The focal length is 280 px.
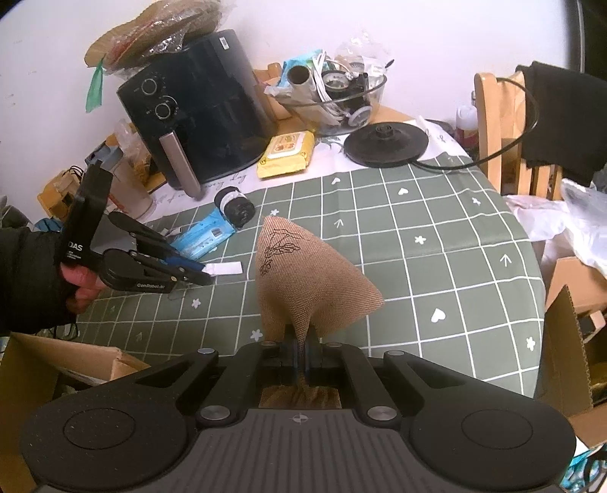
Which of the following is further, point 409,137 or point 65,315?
point 409,137

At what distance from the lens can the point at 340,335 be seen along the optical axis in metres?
0.273

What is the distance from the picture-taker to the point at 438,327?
245mm

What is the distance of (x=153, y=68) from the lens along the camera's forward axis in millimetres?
353

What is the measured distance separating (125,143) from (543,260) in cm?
103.2

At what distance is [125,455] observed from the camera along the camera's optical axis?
0.037m

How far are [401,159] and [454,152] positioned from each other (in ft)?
0.332

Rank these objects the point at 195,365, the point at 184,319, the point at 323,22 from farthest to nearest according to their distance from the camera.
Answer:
the point at 323,22, the point at 184,319, the point at 195,365

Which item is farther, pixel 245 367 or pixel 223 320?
pixel 223 320

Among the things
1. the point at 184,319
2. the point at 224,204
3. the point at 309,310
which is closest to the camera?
the point at 309,310

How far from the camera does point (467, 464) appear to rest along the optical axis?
1.45 inches

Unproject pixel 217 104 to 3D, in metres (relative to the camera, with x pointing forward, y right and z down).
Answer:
(0.435, -0.147, -0.283)

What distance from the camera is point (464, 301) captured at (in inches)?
9.87

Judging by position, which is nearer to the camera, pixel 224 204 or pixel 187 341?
pixel 187 341

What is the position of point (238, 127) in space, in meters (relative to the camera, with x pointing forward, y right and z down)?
(0.484, -0.115, -0.256)

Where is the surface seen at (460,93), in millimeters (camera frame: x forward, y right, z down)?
(627, 471, -499)

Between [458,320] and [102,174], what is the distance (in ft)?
1.244

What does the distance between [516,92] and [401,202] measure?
0.275m

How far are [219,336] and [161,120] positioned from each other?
39.5 centimetres

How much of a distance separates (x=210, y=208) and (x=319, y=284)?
16.28 inches

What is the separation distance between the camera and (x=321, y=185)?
1.434 feet

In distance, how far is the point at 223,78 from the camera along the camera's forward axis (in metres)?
0.416

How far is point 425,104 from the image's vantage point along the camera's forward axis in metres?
0.684
